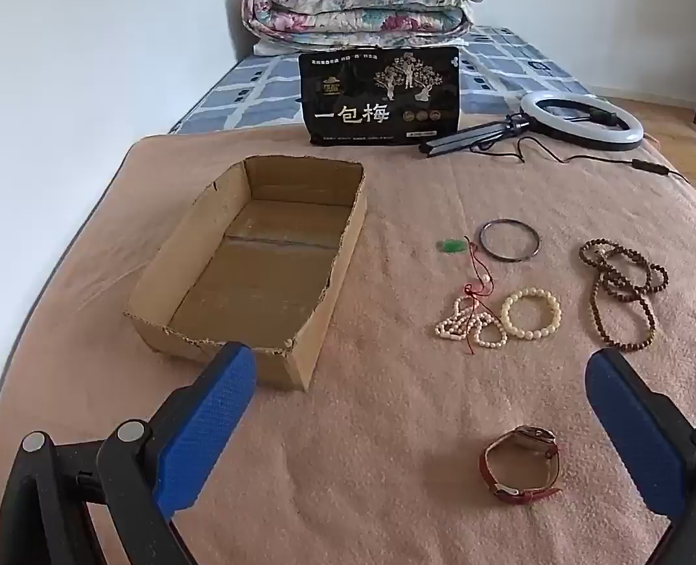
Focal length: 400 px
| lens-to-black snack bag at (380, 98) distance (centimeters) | 54.0 |
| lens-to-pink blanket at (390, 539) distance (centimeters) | 23.3 |
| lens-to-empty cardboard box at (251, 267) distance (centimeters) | 41.9 |
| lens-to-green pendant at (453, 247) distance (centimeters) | 41.7 |
